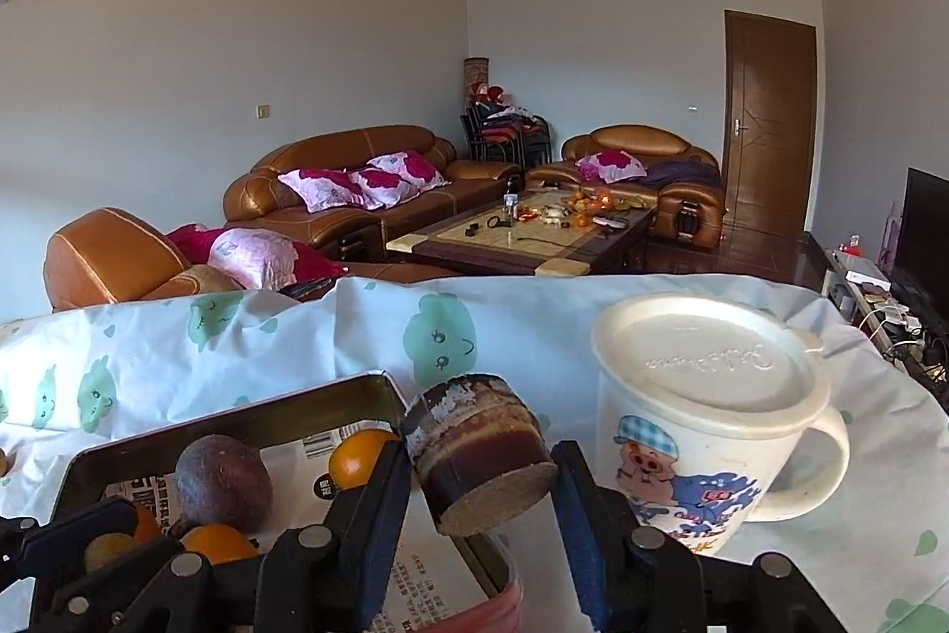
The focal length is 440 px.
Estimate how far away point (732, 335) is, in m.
0.166
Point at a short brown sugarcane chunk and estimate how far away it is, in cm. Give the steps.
Position in the image: (479, 455)
Edges: (416, 477), (539, 428)
Apparent size = sqrt((539 - 416)^2 + (477 - 428)^2) = 132 px
Physical size ≈ 3.2 cm
Depth = focal length * physical size / apparent size = 440 * 3.2 / 132 = 10.7 cm
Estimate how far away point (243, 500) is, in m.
0.168
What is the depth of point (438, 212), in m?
2.644
